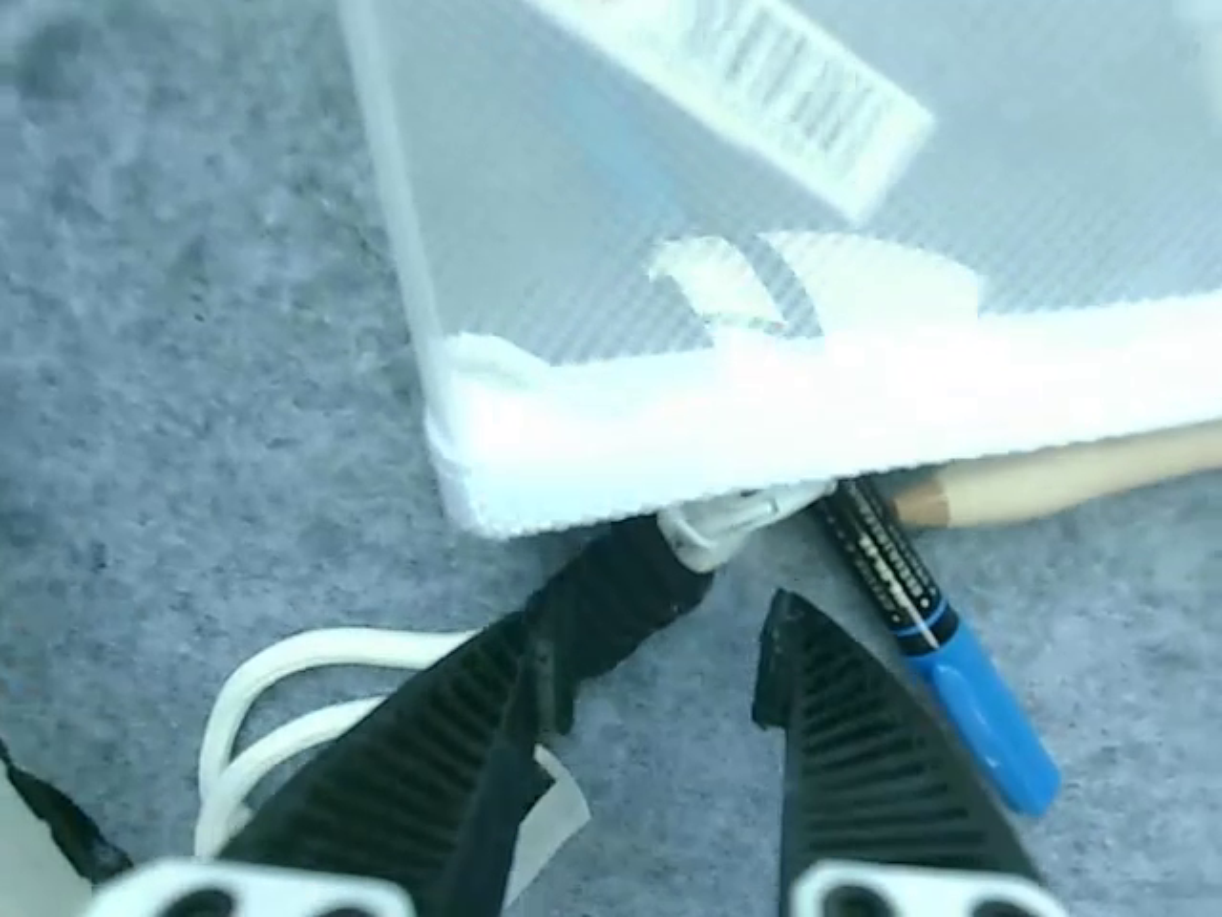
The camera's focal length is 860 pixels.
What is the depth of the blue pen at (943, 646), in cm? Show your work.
Real size ~ 1.1 cm
Edges: (912, 668), (970, 629)
Size in pixels = sqrt((970 - 912)**2 + (668 - 629)**2) = 70 px
Distance from the camera = focal length * real size / size in pixels = 860 * 1.1 / 70 = 13.5 cm
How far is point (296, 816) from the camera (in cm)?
8.3
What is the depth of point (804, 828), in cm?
8.2
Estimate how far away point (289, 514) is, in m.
0.140
